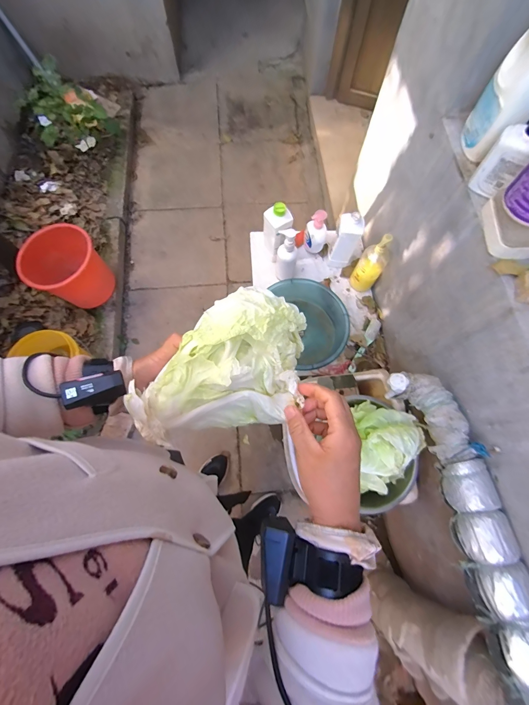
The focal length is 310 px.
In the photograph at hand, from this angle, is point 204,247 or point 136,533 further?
point 204,247

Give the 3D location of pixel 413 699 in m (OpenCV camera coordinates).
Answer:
(0.491, 1.140, 1.011)

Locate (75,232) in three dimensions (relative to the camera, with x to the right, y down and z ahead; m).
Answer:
(-0.788, -0.502, 1.286)

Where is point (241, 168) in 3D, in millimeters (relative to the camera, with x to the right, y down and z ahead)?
(-132, -1045, 1748)

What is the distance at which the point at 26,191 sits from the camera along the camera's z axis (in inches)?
60.51

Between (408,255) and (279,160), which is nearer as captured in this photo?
(408,255)

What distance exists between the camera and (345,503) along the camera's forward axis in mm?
296

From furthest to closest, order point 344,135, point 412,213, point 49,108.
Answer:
point 344,135
point 49,108
point 412,213

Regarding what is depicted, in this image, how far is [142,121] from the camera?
178.7 cm

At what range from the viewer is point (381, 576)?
1.08 m

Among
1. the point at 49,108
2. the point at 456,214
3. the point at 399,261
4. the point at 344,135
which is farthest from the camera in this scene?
the point at 344,135

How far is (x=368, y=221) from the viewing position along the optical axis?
3.699 ft

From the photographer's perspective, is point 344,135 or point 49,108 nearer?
point 49,108

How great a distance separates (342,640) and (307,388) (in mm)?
223

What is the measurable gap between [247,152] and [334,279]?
116.1 centimetres

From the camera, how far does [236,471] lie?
127.2 centimetres

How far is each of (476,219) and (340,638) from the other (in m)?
0.73

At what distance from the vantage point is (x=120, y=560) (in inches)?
8.94

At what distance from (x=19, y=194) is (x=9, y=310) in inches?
23.94

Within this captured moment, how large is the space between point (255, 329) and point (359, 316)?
86.6cm

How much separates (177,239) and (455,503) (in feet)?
5.31

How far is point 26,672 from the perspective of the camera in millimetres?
140

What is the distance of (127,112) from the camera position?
176.1 centimetres
